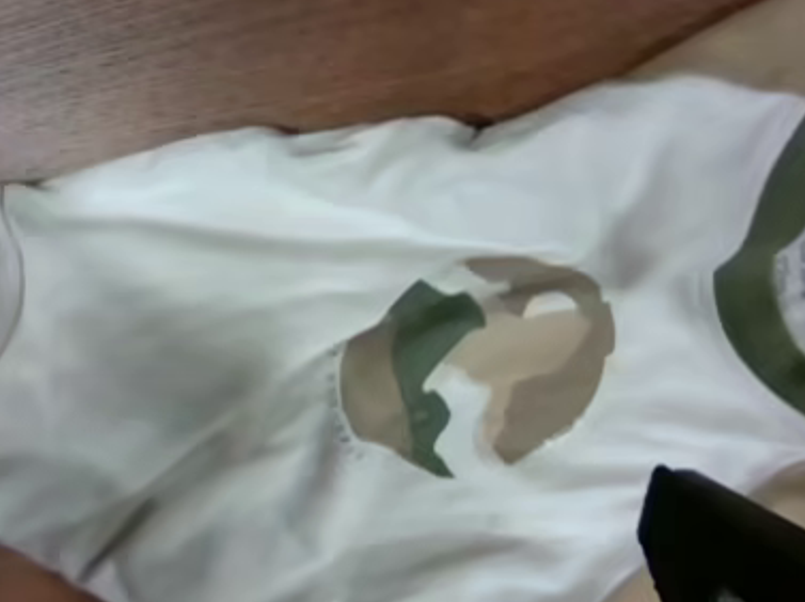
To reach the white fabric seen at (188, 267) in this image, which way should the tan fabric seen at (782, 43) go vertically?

down

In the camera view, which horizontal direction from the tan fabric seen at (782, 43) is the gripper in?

left

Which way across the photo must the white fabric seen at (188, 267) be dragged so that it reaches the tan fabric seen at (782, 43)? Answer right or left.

right

